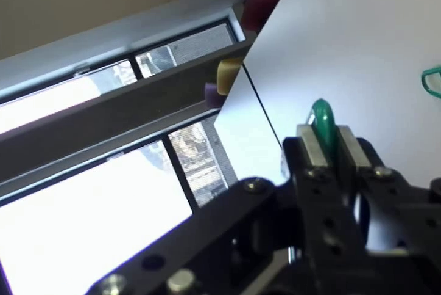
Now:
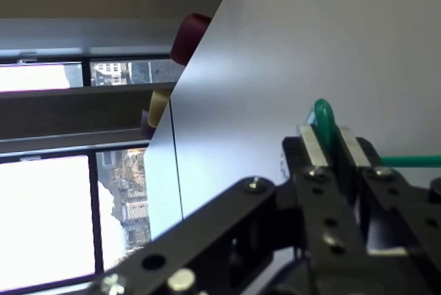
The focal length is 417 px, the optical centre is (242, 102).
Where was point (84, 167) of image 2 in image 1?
[163, 149]
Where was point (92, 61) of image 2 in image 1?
[137, 54]
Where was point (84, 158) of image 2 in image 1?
[159, 142]
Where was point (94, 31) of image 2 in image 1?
[131, 27]
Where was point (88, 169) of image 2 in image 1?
[166, 151]
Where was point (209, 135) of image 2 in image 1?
[310, 80]
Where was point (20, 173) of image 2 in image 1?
[109, 172]
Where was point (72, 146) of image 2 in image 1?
[148, 135]
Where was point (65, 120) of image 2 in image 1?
[134, 114]
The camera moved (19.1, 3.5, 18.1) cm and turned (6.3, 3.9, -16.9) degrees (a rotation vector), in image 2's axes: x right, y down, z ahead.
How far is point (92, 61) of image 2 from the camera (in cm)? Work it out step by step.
In image 1: (137, 54)
Lens distortion: small
Corrected for the turn = (137, 54) rotated by (-6.3, -3.9, 16.9) degrees = (120, 66)
Shift in x = 120 - 92 = 28 px
Pixels from centre = 120 - 242 = -122 px
Depth = (focal length * move right - pixels from centre * move ahead) / shift = (417 * 19.1 - (-122) * 18.1) / 28 = (7964.7 - (-2208.2)) / 28 = 10172.9 / 28 = 363.3 cm
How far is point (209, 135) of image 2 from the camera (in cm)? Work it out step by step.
In image 1: (310, 80)
Lens distortion: small
Corrected for the turn = (310, 80) rotated by (-6.3, -3.9, 16.9) degrees = (278, 142)
Shift in x = 278 - 209 = 69 px
Pixels from centre = 278 - 242 = 36 px
Depth = (focal length * move right - pixels from centre * move ahead) / shift = (417 * 19.1 - 36 * 18.1) / 69 = (7964.7 - 651.6) / 69 = 7313.1 / 69 = 106.0 cm
